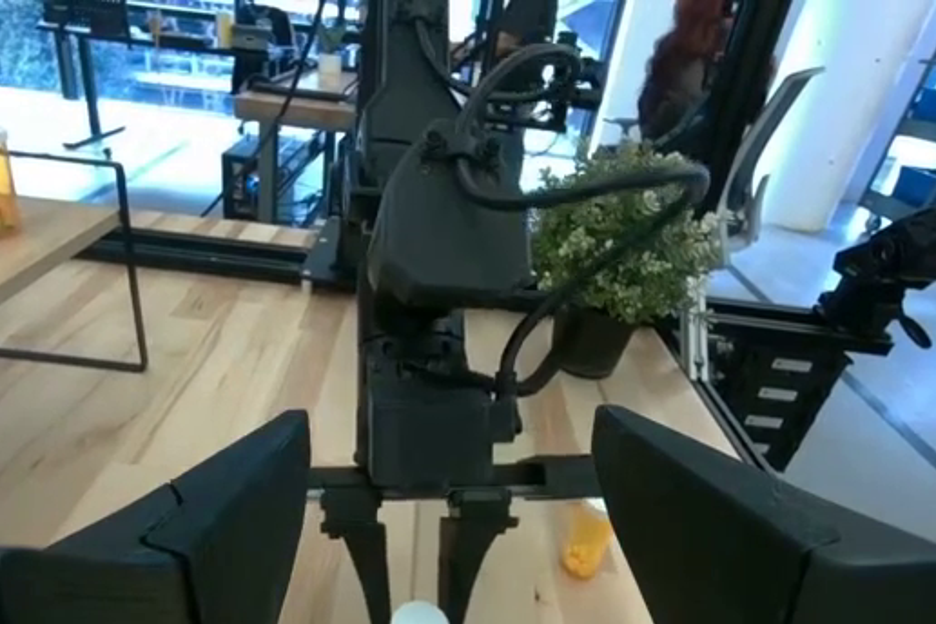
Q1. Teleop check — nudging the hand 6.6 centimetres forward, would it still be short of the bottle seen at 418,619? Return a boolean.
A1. True

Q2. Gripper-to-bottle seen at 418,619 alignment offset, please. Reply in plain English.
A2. It needs 0.1 centimetres left and 15.8 centimetres down.

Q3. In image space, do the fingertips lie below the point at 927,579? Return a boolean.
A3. False.

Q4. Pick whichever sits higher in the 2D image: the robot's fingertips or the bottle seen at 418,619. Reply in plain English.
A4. In the 2D image, the robot's fingertips appear higher than the bottle seen at 418,619.

